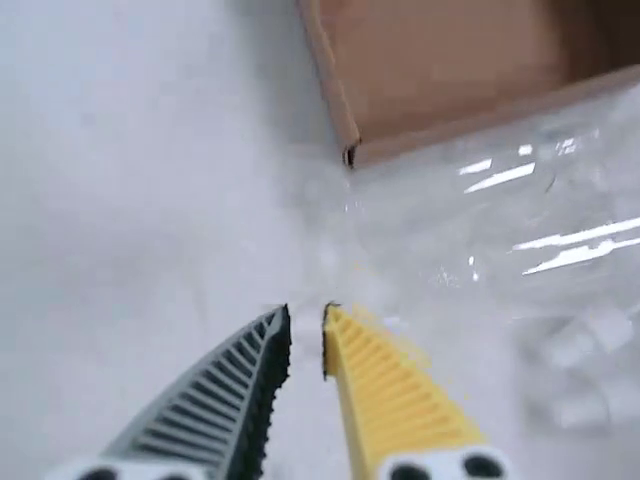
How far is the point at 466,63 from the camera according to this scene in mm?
242

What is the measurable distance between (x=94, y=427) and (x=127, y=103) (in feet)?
0.566

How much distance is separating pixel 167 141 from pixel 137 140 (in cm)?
1.6

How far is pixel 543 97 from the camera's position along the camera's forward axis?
0.687 feet

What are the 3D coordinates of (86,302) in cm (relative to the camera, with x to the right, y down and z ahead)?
(-12.5, 3.2, 24.0)

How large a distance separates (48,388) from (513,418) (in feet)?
0.790

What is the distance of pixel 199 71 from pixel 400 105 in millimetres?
109

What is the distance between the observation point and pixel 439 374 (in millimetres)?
229

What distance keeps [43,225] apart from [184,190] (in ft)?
0.259

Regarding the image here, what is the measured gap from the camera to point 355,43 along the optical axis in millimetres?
247

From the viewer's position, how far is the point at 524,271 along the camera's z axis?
23.2 centimetres

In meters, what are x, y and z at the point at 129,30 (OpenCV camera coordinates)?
(-0.106, -0.117, 0.250)

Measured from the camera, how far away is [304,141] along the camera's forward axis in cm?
23.9

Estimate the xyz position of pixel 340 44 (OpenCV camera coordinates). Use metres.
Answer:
(0.010, -0.108, 0.248)

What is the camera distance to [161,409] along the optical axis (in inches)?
3.45

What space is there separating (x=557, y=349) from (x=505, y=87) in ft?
0.451

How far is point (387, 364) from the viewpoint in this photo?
0.104m

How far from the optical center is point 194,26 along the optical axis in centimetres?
24.8
